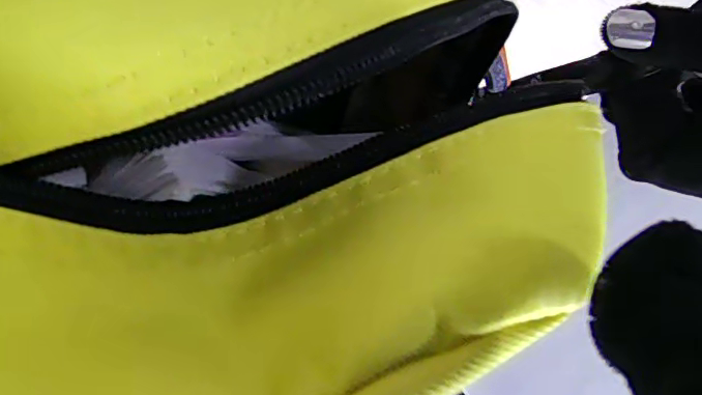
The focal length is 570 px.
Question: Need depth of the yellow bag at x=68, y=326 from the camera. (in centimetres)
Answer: 6.9

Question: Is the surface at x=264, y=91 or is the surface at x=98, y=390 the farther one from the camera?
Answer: surface at x=264, y=91

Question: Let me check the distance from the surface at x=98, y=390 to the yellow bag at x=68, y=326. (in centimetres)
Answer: 0.9

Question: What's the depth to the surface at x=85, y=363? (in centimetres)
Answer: 6.8

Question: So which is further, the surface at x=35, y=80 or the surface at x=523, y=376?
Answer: surface at x=523, y=376

